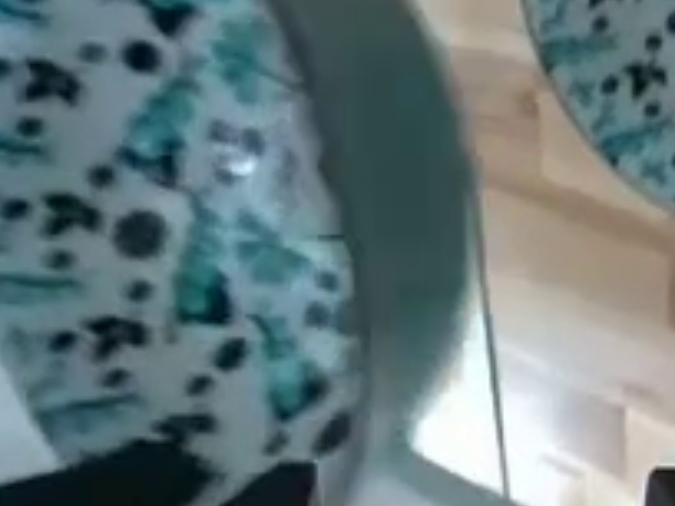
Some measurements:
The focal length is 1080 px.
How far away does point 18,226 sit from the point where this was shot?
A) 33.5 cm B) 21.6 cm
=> B
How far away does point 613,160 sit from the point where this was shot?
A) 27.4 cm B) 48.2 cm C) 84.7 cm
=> A
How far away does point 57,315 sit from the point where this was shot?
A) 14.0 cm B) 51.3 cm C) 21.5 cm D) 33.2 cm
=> C
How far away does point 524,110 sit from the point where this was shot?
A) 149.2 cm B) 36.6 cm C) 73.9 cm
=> B
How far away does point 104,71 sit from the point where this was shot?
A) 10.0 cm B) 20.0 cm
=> B
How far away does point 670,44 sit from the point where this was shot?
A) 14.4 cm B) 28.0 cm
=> B
